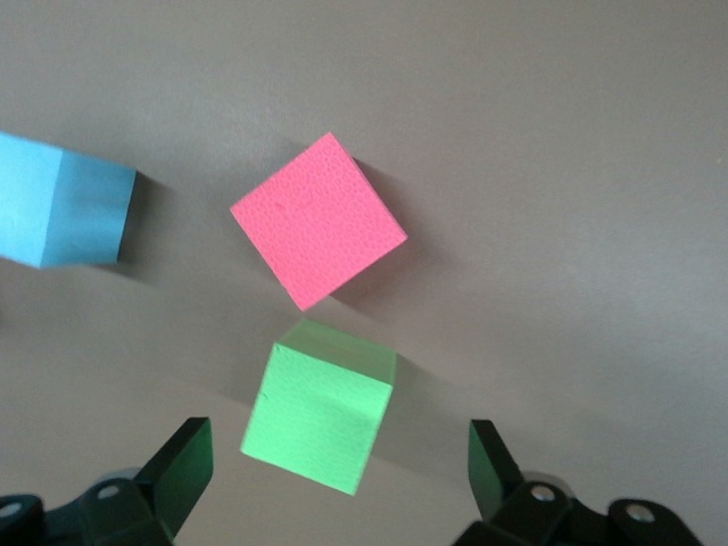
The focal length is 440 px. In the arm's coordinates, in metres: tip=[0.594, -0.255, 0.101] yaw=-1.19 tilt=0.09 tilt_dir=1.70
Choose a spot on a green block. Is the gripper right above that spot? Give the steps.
Green block: pixel (320, 408)
Going straight down, the gripper lands at: (354, 403)
Gap right in the picture ~ -0.016 m
Gap up in the picture ~ -0.003 m
Picture right, in the arm's axes = (cos(yaw), sin(yaw)) = (cos(-1.19), sin(-1.19)) = (0.372, -0.928)
Picture up, in the arm's axes = (-sin(yaw), cos(yaw)) = (0.928, 0.372)
Move = gap right * picture right + gap up * picture up = -0.016 * (0.372, -0.928) + (-0.003) * (0.928, 0.372) = (-0.009, 0.014) m
New position = tip + move = (0.594, -0.255) + (-0.009, 0.014) = (0.585, -0.241) m
Distance to move = sqrt((-0.009)**2 + 0.014**2) = 0.017 m
Lined up (within 0.02 m)? 0.017 < 0.02, so yes
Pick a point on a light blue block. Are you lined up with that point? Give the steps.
Light blue block: pixel (64, 199)
Going straight down, the gripper lands at: (354, 403)
Gap right in the picture ~ -0.150 m
Gap up in the picture ~ 0.101 m
Picture right, in the arm's axes = (cos(yaw), sin(yaw)) = (cos(-1.19), sin(-1.19)) = (0.372, -0.928)
Picture up, in the arm's axes = (-sin(yaw), cos(yaw)) = (0.928, 0.372)
Move = gap right * picture right + gap up * picture up = -0.150 * (0.372, -0.928) + 0.101 * (0.928, 0.372) = (0.038, 0.177) m
New position = tip + move = (0.594, -0.255) + (0.038, 0.177) = (0.632, -0.078) m
Distance to move = sqrt(0.038**2 + 0.177**2) = 0.181 m
Lined up (within 0.02 m)? 0.181 >= 0.02, so no
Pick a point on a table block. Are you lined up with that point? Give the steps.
Table block: pixel (316, 221)
Going straight down, the gripper lands at: (354, 403)
Gap right in the picture ~ -0.015 m
Gap up in the picture ~ 0.086 m
Picture right, in the arm's axes = (cos(yaw), sin(yaw)) = (cos(-1.19), sin(-1.19)) = (0.372, -0.928)
Picture up, in the arm's axes = (-sin(yaw), cos(yaw)) = (0.928, 0.372)
Move = gap right * picture right + gap up * picture up = -0.015 * (0.372, -0.928) + 0.086 * (0.928, 0.372) = (0.074, 0.046) m
New position = tip + move = (0.594, -0.255) + (0.074, 0.046) = (0.668, -0.209) m
Distance to move = sqrt(0.074**2 + 0.046**2) = 0.087 m
Lined up (within 0.02 m)? 0.087 >= 0.02, so no
